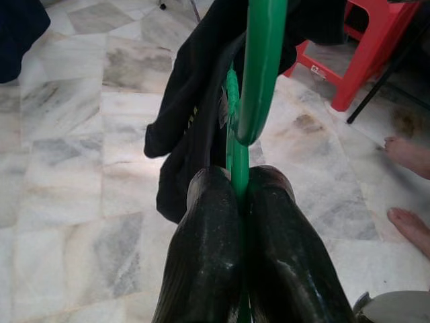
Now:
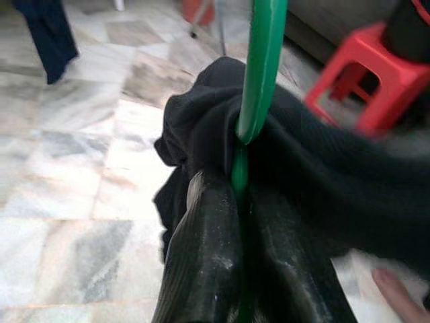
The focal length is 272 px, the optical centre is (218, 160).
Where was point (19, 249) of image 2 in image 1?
[41, 260]
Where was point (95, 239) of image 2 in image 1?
[111, 237]
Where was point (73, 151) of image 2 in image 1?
[69, 155]
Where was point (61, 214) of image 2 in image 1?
[72, 219]
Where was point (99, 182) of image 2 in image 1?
[101, 181]
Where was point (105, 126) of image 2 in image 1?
[94, 123]
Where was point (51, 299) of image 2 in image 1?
[83, 300]
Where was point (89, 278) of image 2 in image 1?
[114, 274]
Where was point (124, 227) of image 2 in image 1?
[136, 220]
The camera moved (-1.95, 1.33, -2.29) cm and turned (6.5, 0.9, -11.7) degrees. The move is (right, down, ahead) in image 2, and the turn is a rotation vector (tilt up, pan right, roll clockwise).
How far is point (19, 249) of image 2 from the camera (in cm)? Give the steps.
Match in image 1: (41, 260)
Lens distortion: small
With the camera's turn undone = (41, 260) rotated by (-6.5, -0.9, 11.7) degrees = (6, 256)
Parallax in x = 6 - 19 = -13 px
Pixels from centre = 6 - 218 = -212 px
Depth = (focal length × move right - pixels from centre × move ahead) / parallax = (272 × (-1.95) - (-212) × (-2.29)) / (-13) = (-530.4 - 485.48) / (-13) = -1015.88 / (-13) = 78.1 cm
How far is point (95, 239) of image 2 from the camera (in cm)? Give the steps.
Match in image 1: (111, 237)
Lens distortion: small
With the camera's turn undone = (111, 237) rotated by (-6.5, -0.9, 11.7) degrees = (85, 247)
Parallax in x = 85 - 95 = -10 px
Pixels from centre = 85 - 218 = -133 px
Depth = (focal length × move right - pixels from centre × move ahead) / parallax = (272 × (-1.95) - (-133) × (-2.29)) / (-10) = (-530.4 - 304.57) / (-10) = -834.97 / (-10) = 83.5 cm
